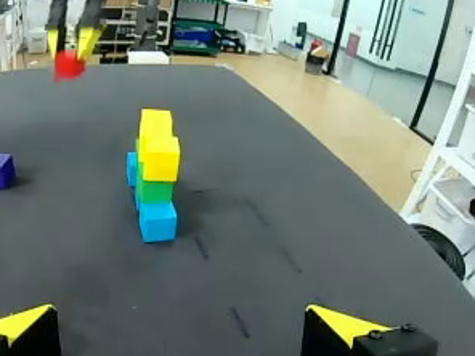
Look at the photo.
Operator: Confirm or deny: the yellow cube at (159, 151) is wider than 9 centimetres. Answer yes or no.
Robot: No.
Operator: Say the depth of the yellow cube at (159, 151).
Robot: 28.9 centimetres.
